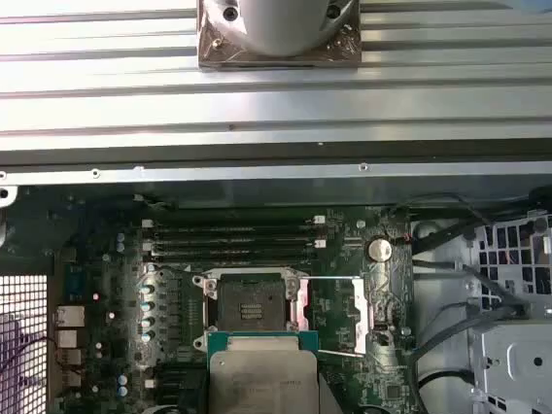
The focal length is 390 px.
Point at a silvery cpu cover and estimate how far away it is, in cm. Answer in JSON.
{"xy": [242, 33], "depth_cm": 35.2}
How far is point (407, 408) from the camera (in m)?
0.330
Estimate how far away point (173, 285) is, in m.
0.342
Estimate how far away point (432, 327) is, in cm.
34.7
